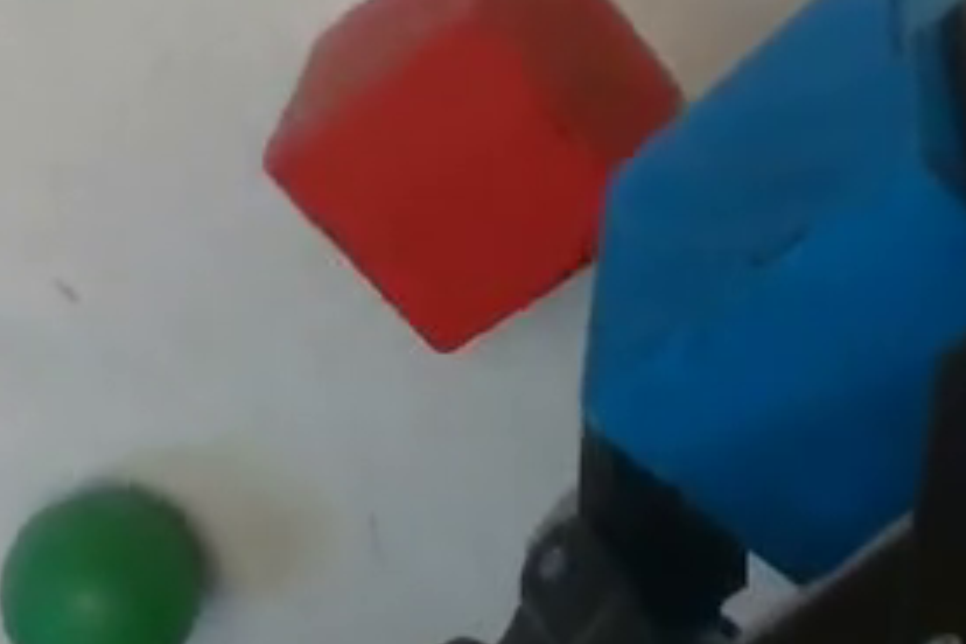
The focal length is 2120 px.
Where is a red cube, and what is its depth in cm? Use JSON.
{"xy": [470, 117], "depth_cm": 34.8}
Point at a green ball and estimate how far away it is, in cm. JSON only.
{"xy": [99, 589], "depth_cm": 44.4}
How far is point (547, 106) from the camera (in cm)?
34.5
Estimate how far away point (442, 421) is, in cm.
45.1
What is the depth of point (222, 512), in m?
0.475
